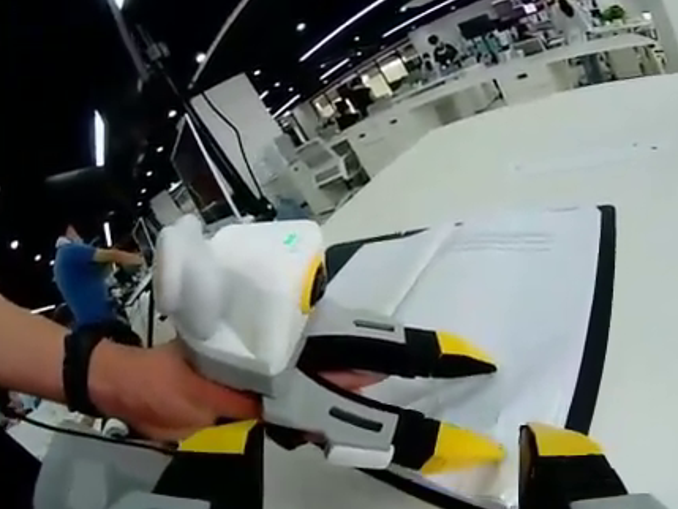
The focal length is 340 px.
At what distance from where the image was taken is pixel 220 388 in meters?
0.154

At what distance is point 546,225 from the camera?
0.979 ft

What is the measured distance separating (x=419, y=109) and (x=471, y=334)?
2713mm

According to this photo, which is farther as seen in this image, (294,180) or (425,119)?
(294,180)

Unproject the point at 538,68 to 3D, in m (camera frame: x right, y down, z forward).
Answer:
(1.244, -1.278, 1.672)

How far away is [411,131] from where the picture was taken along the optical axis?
2541mm

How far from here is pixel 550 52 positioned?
194.0cm

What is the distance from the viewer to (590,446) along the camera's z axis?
6.5 cm

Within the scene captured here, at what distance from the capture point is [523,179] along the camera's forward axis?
42.4 cm

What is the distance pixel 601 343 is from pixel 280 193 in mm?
4317

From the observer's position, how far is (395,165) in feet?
3.072

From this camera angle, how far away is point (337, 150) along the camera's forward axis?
3.350 metres

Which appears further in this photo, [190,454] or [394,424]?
[394,424]

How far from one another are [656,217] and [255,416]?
368 mm

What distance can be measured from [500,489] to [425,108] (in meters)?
2.929

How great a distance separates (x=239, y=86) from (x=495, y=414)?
5363 millimetres

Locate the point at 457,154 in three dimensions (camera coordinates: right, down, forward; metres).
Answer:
(0.263, -0.234, 0.705)

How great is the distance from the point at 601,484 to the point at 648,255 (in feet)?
0.802

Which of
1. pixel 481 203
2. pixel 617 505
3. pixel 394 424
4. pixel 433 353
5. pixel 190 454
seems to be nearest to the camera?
pixel 617 505

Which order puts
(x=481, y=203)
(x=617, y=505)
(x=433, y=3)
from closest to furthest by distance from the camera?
(x=617, y=505) < (x=481, y=203) < (x=433, y=3)

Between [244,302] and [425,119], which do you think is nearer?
[244,302]

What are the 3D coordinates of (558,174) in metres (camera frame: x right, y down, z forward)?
(0.296, -0.118, 0.379)

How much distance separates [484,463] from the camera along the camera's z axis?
0.142 metres
